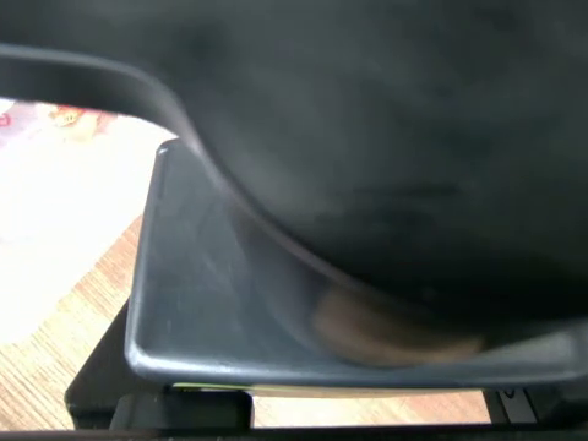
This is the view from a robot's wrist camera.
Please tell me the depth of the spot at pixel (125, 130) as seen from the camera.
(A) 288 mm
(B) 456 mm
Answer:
(B) 456 mm
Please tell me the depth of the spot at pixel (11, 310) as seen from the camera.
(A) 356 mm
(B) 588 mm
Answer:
(A) 356 mm
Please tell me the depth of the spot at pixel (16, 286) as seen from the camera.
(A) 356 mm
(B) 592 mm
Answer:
(A) 356 mm
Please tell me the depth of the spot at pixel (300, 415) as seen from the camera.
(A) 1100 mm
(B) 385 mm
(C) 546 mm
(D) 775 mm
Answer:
(B) 385 mm
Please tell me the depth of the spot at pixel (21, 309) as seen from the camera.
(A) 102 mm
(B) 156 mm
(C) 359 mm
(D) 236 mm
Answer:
(C) 359 mm
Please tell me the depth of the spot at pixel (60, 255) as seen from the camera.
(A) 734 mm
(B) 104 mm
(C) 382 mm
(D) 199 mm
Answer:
(C) 382 mm
